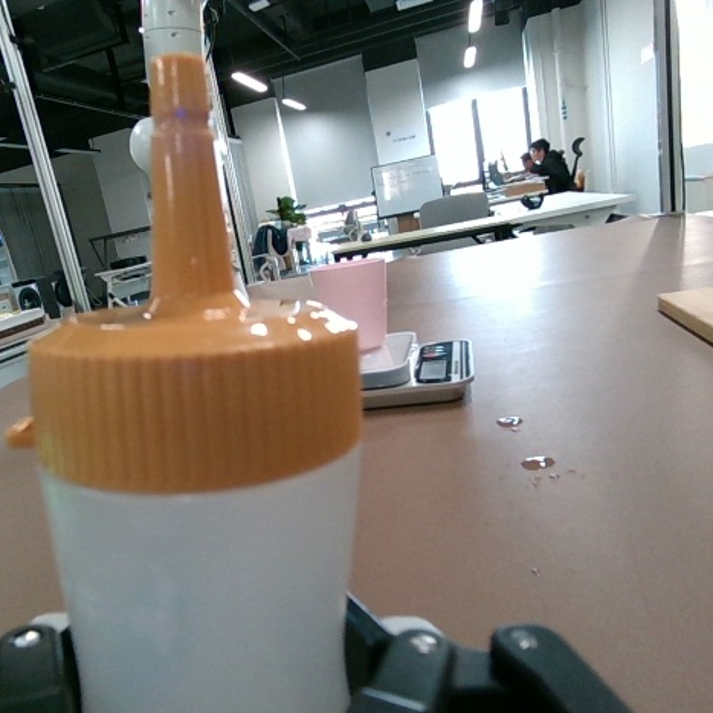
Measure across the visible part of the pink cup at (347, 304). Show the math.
Physical size ≈ 5.7 cm
Edge pixels: (325, 304), (385, 304)
Size in pixels = 385 - 325 = 60 px
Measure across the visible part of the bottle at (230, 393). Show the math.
Physical size ≈ 4.6 cm
Edge pixels: (31, 393), (359, 393)
Size in pixels = 359 - 31 = 328 px
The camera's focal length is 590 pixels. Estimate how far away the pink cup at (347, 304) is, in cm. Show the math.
Distance from the camera = focal length * physical size / size in pixels = 590 * 5.7 / 60 = 56.0 cm
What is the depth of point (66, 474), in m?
0.079
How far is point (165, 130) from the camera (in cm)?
8.6
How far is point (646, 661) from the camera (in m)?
0.206
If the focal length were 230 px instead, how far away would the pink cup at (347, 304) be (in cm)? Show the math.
Distance from the camera = focal length * physical size / size in pixels = 230 * 5.7 / 60 = 21.9 cm
